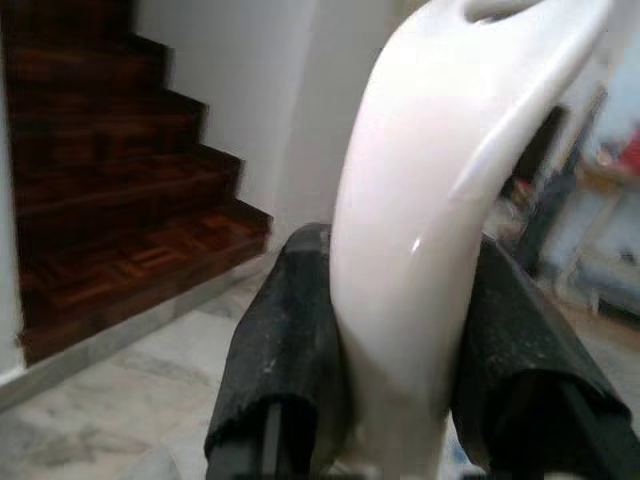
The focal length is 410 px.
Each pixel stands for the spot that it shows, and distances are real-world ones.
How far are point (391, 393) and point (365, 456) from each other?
1.3 cm

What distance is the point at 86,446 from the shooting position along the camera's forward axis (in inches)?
34.02

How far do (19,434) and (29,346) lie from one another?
18.3cm

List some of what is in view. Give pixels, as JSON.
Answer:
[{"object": "dustpan handle", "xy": [430, 219]}]

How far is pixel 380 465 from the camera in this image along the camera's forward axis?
0.066 meters

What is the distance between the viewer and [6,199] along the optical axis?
776 millimetres

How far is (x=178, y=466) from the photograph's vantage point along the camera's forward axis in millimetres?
866

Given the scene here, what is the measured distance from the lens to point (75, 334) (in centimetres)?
95.0

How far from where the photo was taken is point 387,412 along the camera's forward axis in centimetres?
6.4

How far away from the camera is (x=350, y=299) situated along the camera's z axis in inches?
2.41

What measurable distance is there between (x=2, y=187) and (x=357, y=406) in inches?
36.58

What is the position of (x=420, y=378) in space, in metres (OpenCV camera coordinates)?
(0.015, 0.022, 0.062)

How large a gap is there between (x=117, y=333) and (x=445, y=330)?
1.175 metres

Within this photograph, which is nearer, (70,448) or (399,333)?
(399,333)

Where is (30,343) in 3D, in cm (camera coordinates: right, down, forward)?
(-62.7, 23.6, 87.0)

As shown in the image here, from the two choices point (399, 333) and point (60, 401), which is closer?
point (399, 333)

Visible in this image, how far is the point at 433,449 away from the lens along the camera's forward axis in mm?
70
